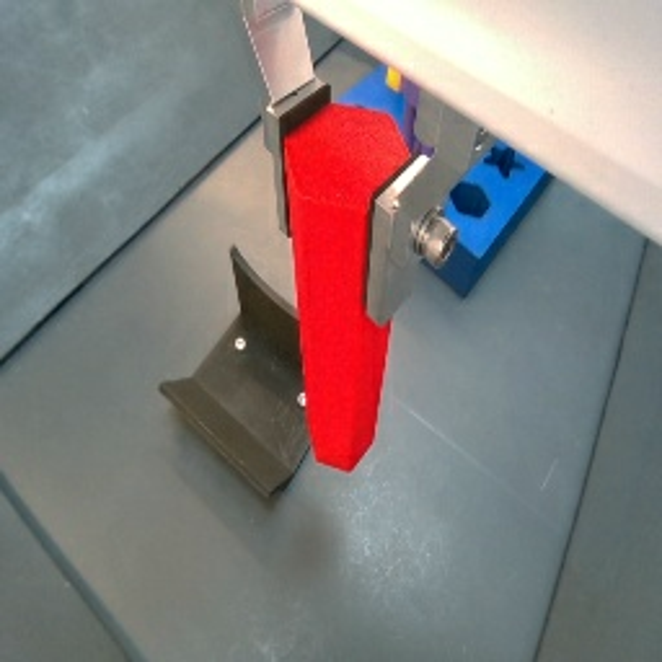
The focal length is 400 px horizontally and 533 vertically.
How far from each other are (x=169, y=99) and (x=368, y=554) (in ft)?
1.429

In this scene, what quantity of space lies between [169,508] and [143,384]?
9.6cm

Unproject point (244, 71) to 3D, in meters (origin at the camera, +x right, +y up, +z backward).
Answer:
(-0.106, 0.261, -0.537)

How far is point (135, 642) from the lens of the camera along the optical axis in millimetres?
291

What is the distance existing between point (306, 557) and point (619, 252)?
438 millimetres

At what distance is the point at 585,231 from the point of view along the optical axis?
0.477 m

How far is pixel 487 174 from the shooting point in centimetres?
44.1

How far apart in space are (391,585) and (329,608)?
0.163ft

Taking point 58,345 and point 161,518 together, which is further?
point 58,345

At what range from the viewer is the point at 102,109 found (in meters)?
0.437

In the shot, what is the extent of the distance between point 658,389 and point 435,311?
0.198m

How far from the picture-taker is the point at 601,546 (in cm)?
30.6

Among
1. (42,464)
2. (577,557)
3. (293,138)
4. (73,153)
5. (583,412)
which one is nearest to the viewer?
(293,138)

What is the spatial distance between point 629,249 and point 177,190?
1.760 ft

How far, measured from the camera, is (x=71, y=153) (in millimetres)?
418

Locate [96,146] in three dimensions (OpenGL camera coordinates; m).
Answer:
(-0.245, 0.150, -0.433)

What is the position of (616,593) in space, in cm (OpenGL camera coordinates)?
(20.6, -13.9, -28.1)

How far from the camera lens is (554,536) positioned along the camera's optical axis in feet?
1.082

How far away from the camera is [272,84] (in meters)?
0.124

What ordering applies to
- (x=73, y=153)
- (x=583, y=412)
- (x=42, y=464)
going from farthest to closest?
1. (x=73, y=153)
2. (x=583, y=412)
3. (x=42, y=464)

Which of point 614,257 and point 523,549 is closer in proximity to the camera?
point 523,549

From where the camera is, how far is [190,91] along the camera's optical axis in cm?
49.3
